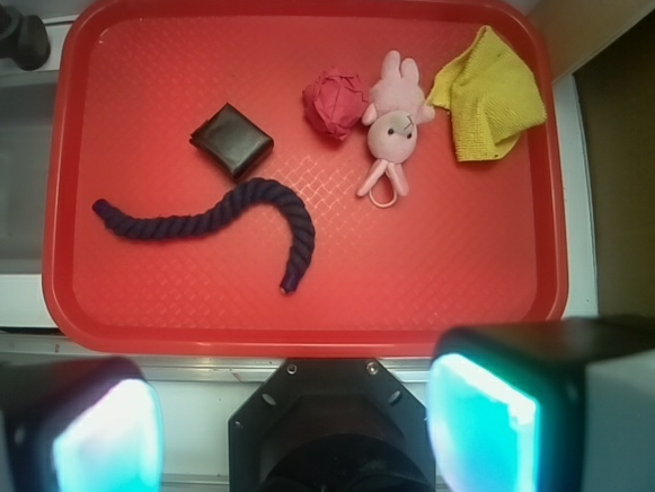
Prompt: In this image, is point x=265, y=361 over 0.1 m away from the camera? Yes or no?
Response: yes

Prompt: Tell me the distance between the camera and point x=635, y=14. Use meters. Just the number.
Response: 0.226

Prompt: What's the length of the vector from point x=265, y=361 to point x=72, y=238 in meters? Just the number.
Response: 0.183

Prompt: Along the viewing direction, how far away is point x=45, y=76 in meters? Just the number.
Response: 0.294

Prompt: how far is point x=45, y=76 from point x=359, y=323 in real life
Use meters. Just the number.
Response: 0.344

Prompt: Need depth of point x=359, y=323 from the camera. Use meters. Just the number.
Response: 0.292

Prompt: How far back from the lens is point x=503, y=278 in meters? Just the number.
Response: 0.307

Prompt: For this image, determine the depth of point x=9, y=212. Use meters. Just the number.
Response: 0.281

